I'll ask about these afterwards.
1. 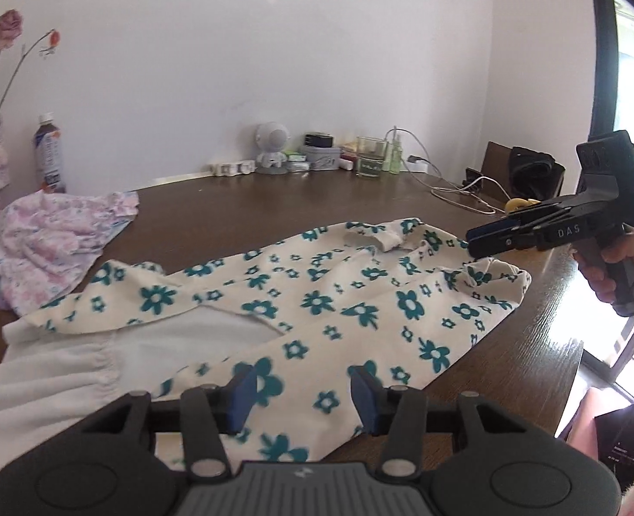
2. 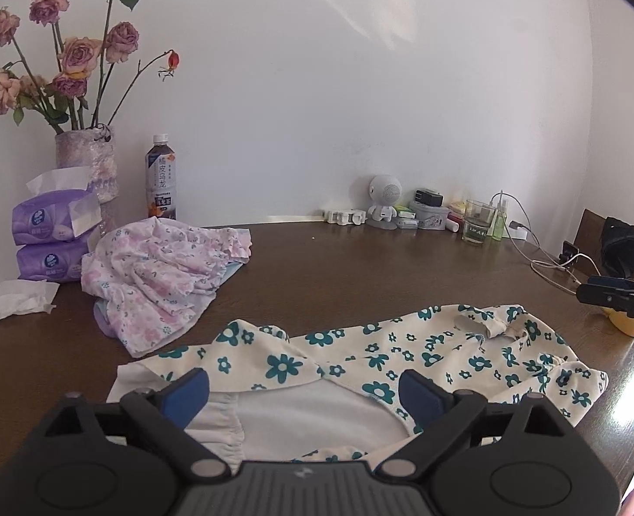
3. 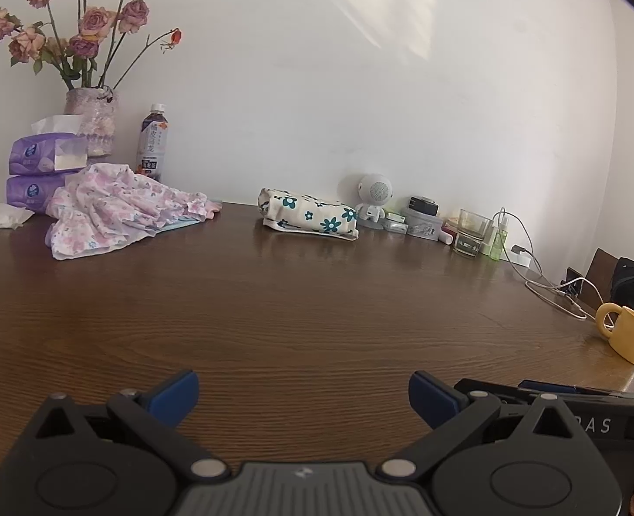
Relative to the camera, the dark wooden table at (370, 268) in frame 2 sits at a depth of 56.2 centimeters.
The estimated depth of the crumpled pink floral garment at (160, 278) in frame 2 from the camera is 37.4 centimeters.
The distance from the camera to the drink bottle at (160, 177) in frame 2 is 56.7 centimeters.
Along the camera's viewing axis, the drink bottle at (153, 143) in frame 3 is 59.0 centimeters out.
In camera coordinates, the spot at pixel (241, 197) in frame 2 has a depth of 72.1 centimeters.
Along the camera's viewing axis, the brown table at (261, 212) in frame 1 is 52.8 centimeters out.
